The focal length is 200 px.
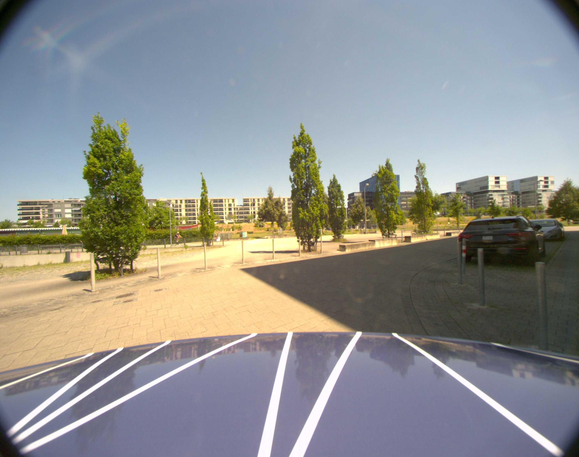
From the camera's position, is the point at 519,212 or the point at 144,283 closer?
the point at 144,283

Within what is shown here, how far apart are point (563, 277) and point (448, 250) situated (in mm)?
7107

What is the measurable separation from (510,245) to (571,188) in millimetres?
55254

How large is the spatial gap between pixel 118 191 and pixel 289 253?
8879 millimetres

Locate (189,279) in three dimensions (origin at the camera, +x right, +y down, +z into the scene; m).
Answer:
(-3.37, 1.62, 6.76)

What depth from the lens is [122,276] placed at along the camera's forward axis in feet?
24.0

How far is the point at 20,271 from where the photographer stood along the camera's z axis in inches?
578

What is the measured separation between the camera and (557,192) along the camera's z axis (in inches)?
1538

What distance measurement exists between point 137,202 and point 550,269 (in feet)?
44.6

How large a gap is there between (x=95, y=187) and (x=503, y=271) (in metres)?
13.7

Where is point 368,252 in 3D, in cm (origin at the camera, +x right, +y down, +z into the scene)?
(469, 132, 1226)

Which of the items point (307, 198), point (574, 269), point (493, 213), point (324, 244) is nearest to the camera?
point (574, 269)

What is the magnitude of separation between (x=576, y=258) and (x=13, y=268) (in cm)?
3627

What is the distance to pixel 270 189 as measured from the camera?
32905mm

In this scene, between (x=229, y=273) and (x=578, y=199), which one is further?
(x=578, y=199)

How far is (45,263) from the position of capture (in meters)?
17.8

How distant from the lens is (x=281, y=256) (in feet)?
36.9

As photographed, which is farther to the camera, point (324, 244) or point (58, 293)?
point (324, 244)

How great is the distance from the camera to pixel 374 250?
527 inches

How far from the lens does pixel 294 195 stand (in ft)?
38.9

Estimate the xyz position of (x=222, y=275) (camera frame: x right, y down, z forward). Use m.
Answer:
(-2.40, 1.59, 7.14)

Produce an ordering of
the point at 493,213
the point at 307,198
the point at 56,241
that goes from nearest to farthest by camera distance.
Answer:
the point at 307,198, the point at 56,241, the point at 493,213

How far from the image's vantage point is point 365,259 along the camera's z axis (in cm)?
945
